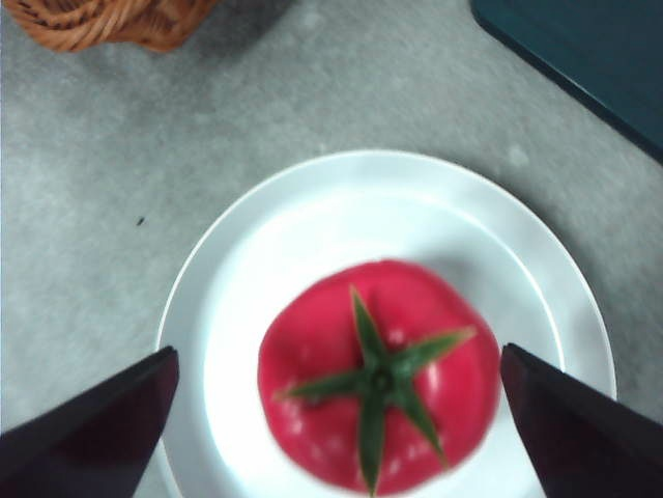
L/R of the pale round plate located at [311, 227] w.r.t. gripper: Left
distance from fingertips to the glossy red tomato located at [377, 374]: 2 cm
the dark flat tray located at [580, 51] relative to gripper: Right by 10 cm, up by 8 cm and forward by 11 cm
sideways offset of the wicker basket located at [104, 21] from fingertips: Left by 10 cm
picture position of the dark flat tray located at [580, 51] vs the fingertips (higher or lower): Higher
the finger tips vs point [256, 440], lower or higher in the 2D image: Higher
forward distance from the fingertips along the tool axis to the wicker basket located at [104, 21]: 11 cm
